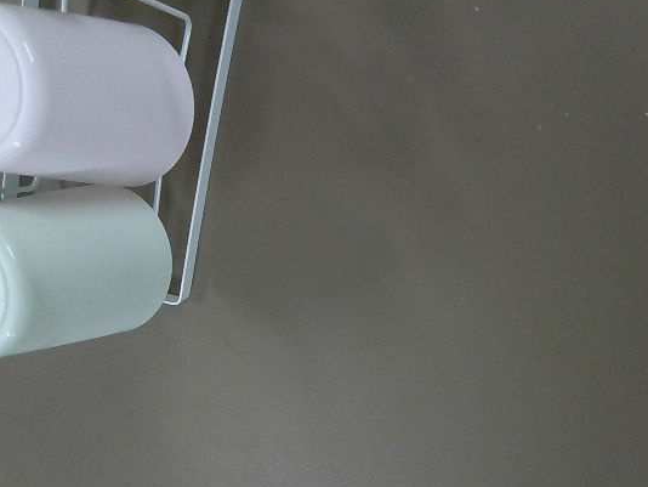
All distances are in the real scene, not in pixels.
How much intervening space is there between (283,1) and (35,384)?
31.2 centimetres

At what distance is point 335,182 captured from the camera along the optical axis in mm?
342

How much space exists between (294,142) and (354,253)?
76 mm

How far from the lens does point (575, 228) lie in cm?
32.2

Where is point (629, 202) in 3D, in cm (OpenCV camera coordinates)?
(17.0, -2.3, 31.4)

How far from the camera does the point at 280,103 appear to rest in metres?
0.340

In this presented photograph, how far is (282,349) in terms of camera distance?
36.6cm

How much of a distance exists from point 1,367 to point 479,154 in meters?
0.361

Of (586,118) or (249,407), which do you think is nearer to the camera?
(586,118)

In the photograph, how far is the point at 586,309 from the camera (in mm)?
328

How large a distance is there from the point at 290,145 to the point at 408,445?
0.205m

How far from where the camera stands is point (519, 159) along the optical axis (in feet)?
1.053

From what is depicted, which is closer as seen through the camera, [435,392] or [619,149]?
[619,149]

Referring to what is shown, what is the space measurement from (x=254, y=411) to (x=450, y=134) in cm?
21.8

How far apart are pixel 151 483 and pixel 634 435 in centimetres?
32.3

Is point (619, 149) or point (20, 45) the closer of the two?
point (20, 45)

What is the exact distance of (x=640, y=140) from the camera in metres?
0.308

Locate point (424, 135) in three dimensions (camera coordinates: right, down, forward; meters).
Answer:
(0.058, -0.062, 0.328)

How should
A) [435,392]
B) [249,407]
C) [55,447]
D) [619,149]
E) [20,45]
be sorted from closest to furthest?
[20,45] → [619,149] → [435,392] → [249,407] → [55,447]

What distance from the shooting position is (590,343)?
330 millimetres

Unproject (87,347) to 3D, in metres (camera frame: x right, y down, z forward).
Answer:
(-0.164, 0.073, 0.392)

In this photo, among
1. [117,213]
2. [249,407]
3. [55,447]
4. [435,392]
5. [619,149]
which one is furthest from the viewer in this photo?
[55,447]

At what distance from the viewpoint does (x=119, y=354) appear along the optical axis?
0.388m
